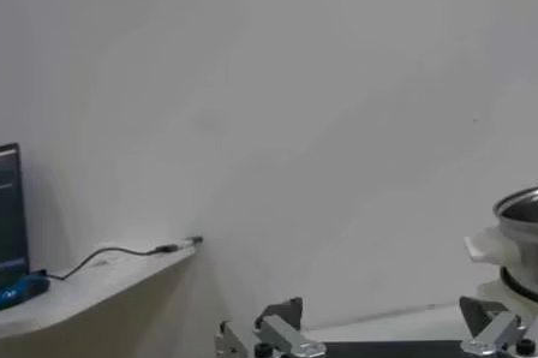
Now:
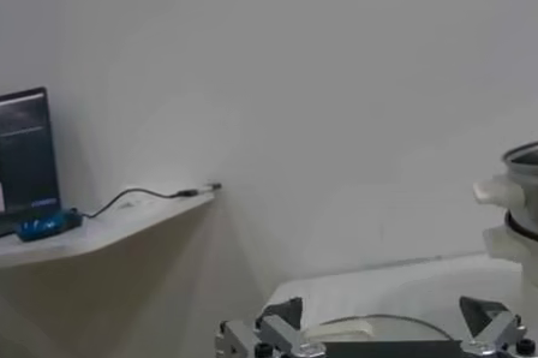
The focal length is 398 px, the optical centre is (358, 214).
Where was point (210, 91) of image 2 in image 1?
[190, 143]
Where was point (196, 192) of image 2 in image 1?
[176, 248]
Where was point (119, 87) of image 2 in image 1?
[95, 141]
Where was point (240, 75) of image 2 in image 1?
[221, 126]
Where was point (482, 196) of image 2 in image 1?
[476, 254]
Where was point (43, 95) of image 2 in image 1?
[16, 151]
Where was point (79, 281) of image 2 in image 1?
[49, 345]
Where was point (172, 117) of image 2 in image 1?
[150, 170]
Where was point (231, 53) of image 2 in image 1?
[211, 105]
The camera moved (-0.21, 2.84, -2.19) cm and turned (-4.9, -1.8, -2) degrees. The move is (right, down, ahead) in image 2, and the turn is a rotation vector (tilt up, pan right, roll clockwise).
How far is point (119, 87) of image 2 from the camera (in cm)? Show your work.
In image 1: (95, 141)
Lens distortion: small
With the camera's turn undone = (95, 141) rotated by (4.9, 1.8, 2) degrees = (111, 98)
Shift in y = 98 - 87 = 11 px
Pixels from centre = 98 - 214 = -116 px
Depth = (focal length * move down - pixels from centre * move ahead) / shift = (398 * 2.84 - (-116) * (-2.19)) / 11 = (1130.32 - 254.04) / 11 = 876.28 / 11 = 79.7 cm
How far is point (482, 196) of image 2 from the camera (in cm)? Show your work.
In image 1: (476, 254)
Lens distortion: small
With the camera's turn undone = (476, 254) rotated by (4.9, 1.8, 2) degrees = (488, 224)
Shift in y = 224 - 196 = 28 px
Pixels from centre = 224 - 214 = 10 px
Depth = (focal length * move down - pixels from centre * move ahead) / shift = (398 * 2.84 - 10 * (-2.19)) / 28 = (1130.32 - (-21.9)) / 28 = 1152.22 / 28 = 41.2 cm
